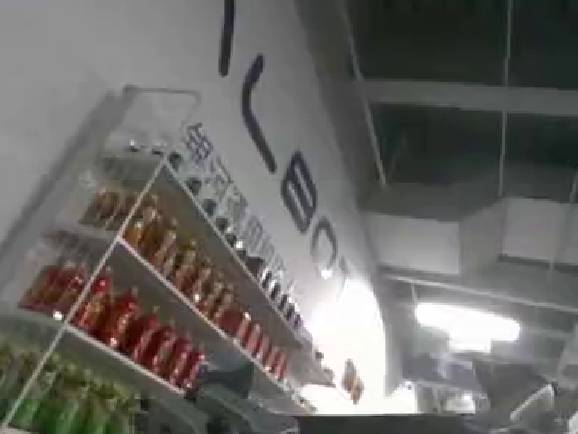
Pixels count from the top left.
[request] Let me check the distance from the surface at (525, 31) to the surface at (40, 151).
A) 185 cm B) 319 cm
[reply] B
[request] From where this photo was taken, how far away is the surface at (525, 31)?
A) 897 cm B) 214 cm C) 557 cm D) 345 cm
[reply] D
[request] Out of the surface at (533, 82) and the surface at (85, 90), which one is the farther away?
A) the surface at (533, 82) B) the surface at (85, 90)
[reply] A
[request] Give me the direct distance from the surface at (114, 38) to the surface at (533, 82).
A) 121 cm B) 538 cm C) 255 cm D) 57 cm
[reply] C
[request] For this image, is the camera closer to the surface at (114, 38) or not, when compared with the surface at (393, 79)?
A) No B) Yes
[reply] B
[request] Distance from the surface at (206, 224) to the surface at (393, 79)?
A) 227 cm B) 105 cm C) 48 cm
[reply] A
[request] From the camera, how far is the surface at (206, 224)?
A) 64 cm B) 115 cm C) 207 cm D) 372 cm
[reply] C
